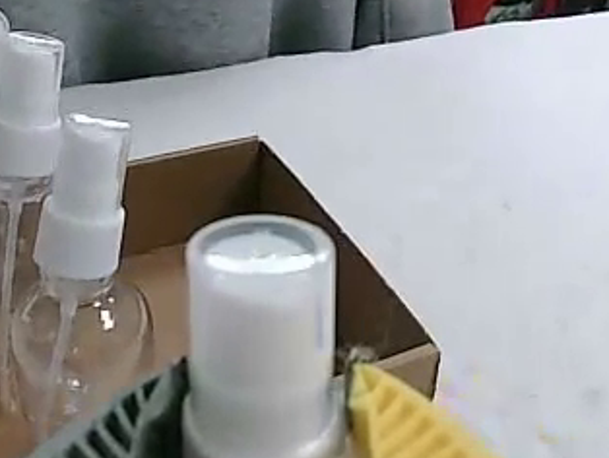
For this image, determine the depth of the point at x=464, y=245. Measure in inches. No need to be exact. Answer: It's roughly 18 in from the lens.
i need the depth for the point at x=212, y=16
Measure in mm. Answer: Roughly 594 mm.
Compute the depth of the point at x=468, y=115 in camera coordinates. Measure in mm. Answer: Estimated at 557 mm.
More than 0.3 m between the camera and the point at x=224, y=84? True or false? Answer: True.
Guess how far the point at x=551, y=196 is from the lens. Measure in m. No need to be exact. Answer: It's roughly 0.49 m from the lens.
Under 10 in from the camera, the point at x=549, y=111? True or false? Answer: False.
